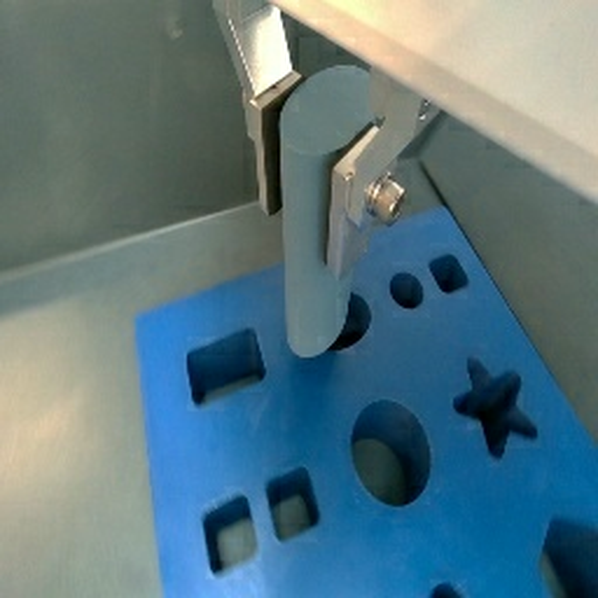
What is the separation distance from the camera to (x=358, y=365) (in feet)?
0.704

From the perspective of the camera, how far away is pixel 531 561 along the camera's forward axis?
171 mm

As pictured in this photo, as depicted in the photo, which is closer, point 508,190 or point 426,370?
point 426,370

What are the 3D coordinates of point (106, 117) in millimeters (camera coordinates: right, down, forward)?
(-137, -100, 267)

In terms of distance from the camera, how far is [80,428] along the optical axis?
9.65 inches

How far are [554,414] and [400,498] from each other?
0.095 m

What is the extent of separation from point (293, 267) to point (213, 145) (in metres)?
0.186

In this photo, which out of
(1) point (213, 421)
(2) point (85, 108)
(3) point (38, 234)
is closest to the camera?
(1) point (213, 421)

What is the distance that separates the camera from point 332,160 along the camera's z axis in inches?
4.56

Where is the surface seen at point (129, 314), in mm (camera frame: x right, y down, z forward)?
(-127, 9, 285)

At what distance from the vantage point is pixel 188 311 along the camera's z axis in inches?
9.00

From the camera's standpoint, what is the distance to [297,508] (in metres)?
0.219

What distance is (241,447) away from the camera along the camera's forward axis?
0.632 feet

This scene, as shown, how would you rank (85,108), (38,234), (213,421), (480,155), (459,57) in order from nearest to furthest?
(459,57) < (213,421) < (85,108) < (38,234) < (480,155)

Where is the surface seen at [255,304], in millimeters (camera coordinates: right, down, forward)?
(-23, 3, 231)

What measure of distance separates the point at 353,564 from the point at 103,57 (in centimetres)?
28.1

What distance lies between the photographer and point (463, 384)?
8.28 inches

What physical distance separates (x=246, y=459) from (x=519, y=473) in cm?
14.3

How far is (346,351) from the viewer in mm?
218

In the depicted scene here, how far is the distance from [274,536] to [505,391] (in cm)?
15.3

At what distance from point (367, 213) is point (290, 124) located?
34mm

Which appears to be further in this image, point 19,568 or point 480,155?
point 480,155

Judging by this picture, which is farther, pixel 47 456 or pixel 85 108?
pixel 85 108
